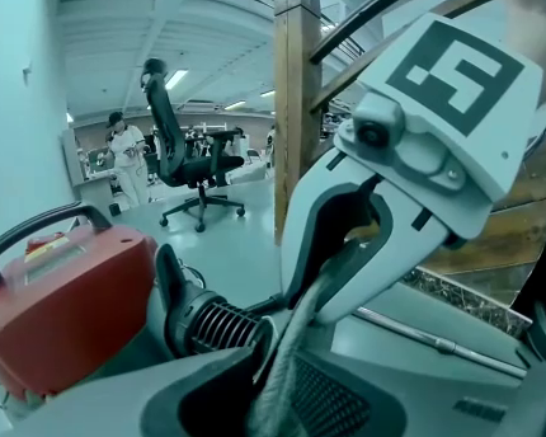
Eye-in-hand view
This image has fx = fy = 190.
deeper of the point at <142, 259> and the point at <239, 291>: the point at <239, 291>
distance from the point at <386, 255> to the point at <142, 259>: 17.7 centimetres
the point at <389, 283> distance from lens: 9.5 centimetres
depth to the point at <211, 242>: 107.7 centimetres
farthest of the point at <300, 177> and the point at <386, 255>: the point at <300, 177>
estimated depth of the point at <169, 109>: 107.1 centimetres
